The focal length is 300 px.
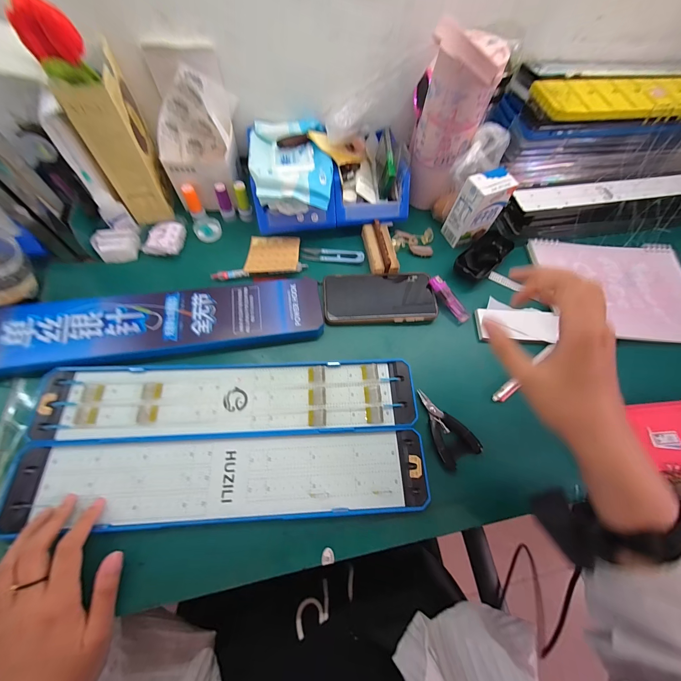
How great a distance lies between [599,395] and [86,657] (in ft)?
1.582

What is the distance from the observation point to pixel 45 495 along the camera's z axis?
1.051 feet

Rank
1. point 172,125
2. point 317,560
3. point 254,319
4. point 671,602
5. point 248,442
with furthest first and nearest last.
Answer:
point 172,125
point 254,319
point 248,442
point 317,560
point 671,602

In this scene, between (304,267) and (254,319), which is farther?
(304,267)

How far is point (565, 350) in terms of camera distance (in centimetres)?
22.9

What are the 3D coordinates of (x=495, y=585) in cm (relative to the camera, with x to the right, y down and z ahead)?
(22.4, 35.5, 43.1)

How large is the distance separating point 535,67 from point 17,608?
90.9cm

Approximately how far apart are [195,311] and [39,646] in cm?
33.7

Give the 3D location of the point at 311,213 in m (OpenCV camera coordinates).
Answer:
(-0.044, -0.197, 0.462)

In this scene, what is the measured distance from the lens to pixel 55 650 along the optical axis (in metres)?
0.253

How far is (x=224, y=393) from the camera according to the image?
14.77 inches

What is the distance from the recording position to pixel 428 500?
33.2 centimetres

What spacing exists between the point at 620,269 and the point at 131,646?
2.932ft

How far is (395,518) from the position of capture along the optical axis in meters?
0.330

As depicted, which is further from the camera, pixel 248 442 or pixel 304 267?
pixel 304 267

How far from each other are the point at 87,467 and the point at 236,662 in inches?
11.15

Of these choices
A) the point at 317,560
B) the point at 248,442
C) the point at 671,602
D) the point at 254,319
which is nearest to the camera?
the point at 671,602

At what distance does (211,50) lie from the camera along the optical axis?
40.4 cm

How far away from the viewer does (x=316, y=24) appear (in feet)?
1.333

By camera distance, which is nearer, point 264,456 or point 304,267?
point 264,456

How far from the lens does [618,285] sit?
1.626 ft

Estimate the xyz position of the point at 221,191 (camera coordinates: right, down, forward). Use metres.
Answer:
(-0.186, -0.233, 0.465)

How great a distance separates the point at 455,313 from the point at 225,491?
382mm
